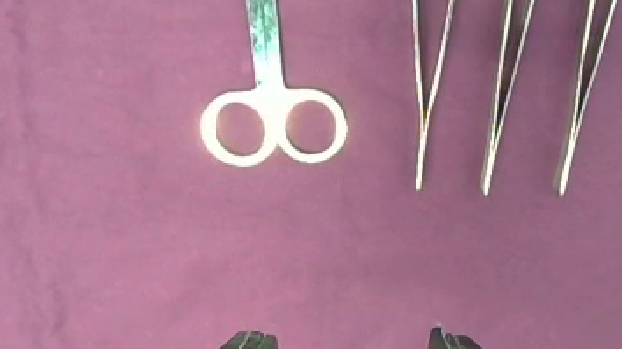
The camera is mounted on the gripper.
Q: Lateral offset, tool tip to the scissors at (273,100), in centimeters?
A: left 2.6cm
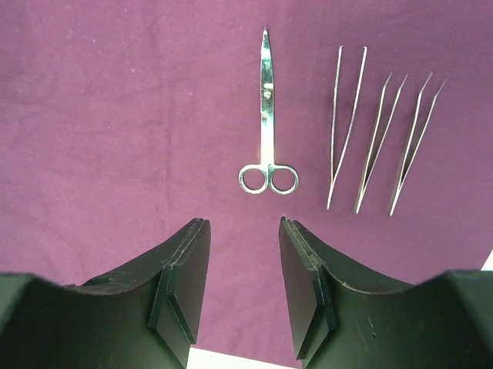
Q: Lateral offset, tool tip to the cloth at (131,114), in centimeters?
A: left 9.7cm
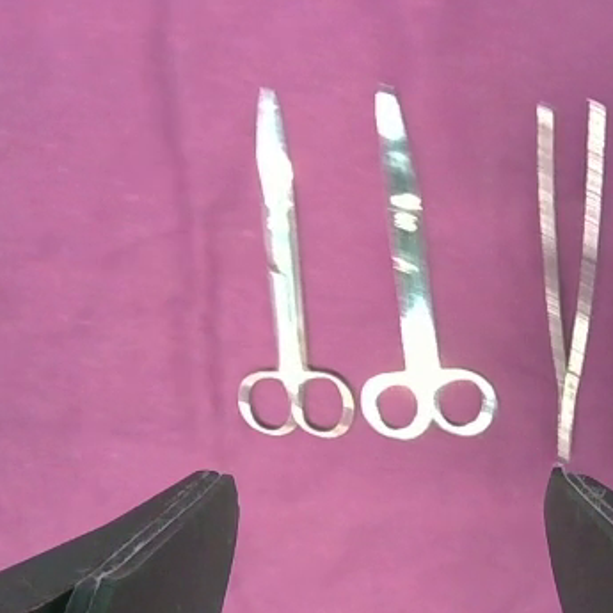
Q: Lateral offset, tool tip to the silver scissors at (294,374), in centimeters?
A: left 3.7cm
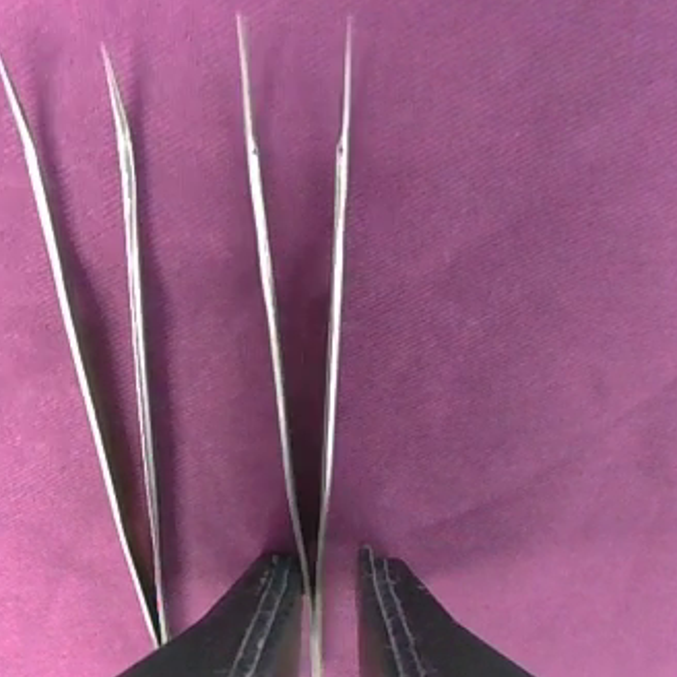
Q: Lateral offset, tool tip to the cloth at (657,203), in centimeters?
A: right 4.8cm
